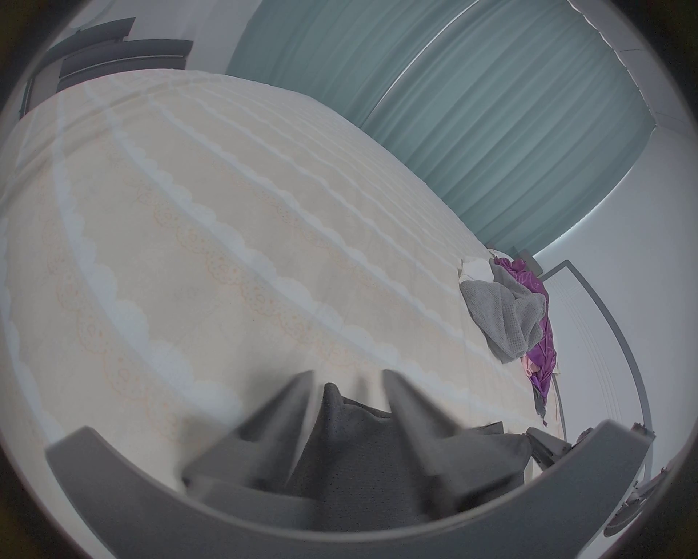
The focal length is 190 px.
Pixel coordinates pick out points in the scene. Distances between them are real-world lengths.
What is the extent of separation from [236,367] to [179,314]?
0.039 meters

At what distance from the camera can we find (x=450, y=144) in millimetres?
1015

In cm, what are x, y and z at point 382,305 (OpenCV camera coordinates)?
(3.0, 2.3, 16.3)

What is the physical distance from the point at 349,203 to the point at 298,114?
16.66 inches

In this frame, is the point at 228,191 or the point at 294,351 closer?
the point at 294,351

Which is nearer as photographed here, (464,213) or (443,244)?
(443,244)

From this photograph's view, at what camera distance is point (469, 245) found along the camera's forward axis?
0.640 m

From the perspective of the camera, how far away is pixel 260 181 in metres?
0.162

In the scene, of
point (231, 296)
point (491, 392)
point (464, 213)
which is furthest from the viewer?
point (464, 213)

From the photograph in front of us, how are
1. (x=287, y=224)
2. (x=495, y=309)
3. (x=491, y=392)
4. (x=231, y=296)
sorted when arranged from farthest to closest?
1. (x=495, y=309)
2. (x=491, y=392)
3. (x=287, y=224)
4. (x=231, y=296)

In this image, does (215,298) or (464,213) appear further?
(464,213)

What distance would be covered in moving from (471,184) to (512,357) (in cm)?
134.7

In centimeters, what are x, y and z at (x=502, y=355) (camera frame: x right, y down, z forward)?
(25.8, 12.6, 24.7)

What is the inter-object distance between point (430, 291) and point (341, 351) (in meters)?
0.163

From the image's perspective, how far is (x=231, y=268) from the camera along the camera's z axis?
10.4 cm

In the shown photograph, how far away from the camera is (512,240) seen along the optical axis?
1.245 meters

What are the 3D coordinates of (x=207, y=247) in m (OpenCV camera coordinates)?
(-0.088, -0.020, 0.100)

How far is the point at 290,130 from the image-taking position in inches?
11.39

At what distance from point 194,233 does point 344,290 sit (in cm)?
11.4

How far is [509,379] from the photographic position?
0.820 ft

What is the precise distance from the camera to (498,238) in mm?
1283

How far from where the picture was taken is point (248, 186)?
0.486 ft
